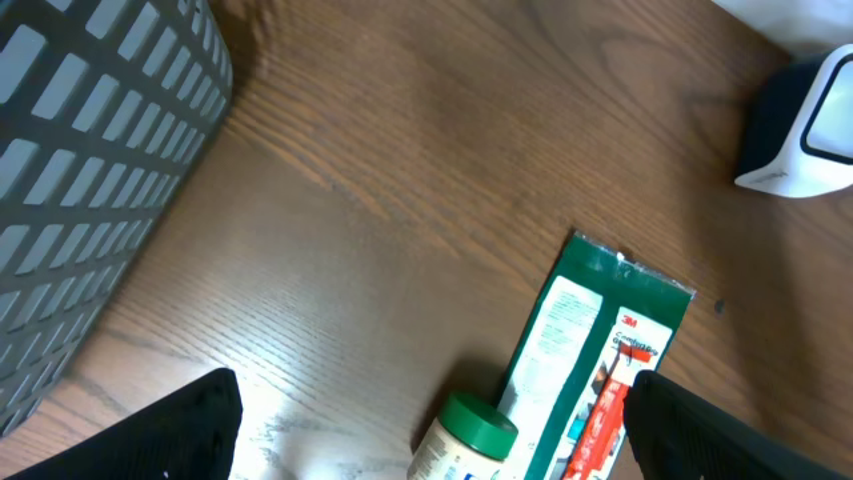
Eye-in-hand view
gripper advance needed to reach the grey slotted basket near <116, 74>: 130 millimetres
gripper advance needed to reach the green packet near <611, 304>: 272 millimetres
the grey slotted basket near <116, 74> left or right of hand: left
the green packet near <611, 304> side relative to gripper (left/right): right
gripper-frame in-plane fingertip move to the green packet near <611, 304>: 173 millimetres right / 163 millimetres down
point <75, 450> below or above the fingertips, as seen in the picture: below
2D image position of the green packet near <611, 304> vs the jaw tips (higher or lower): higher
